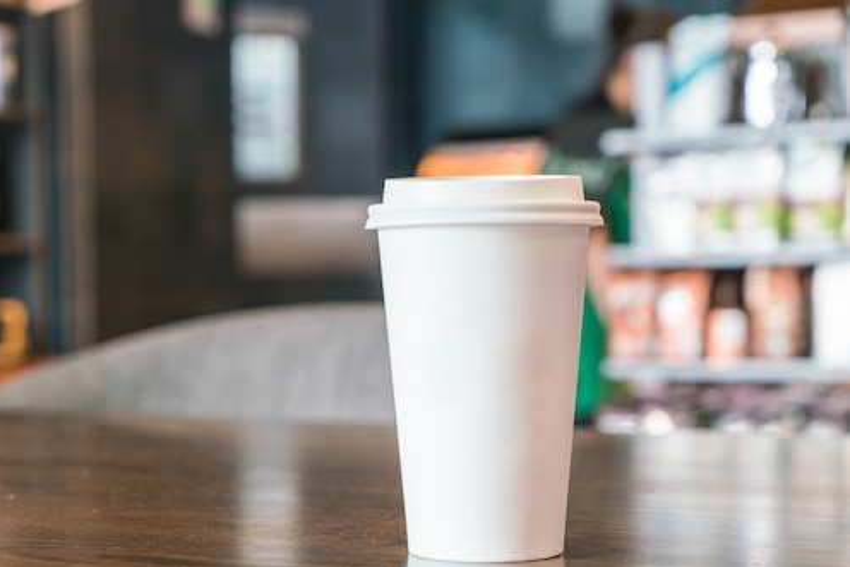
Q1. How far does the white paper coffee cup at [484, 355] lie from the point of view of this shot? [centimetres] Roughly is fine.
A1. roughly 86 centimetres

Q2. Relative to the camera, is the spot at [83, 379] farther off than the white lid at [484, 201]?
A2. yes

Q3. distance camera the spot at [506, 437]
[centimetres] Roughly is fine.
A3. roughly 86 centimetres

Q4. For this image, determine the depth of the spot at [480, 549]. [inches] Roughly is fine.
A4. roughly 34 inches

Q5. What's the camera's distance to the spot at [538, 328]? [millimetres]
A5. roughly 859 millimetres

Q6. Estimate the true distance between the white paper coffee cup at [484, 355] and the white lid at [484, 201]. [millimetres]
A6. roughly 60 millimetres

